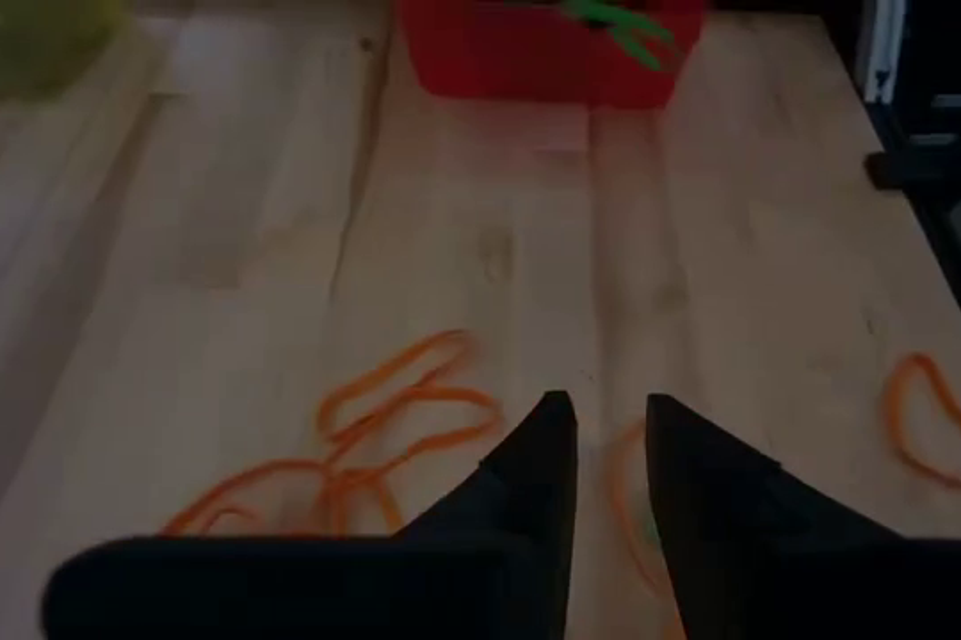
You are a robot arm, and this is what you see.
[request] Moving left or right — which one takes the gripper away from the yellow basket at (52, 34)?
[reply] right
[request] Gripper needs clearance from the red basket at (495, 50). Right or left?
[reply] right
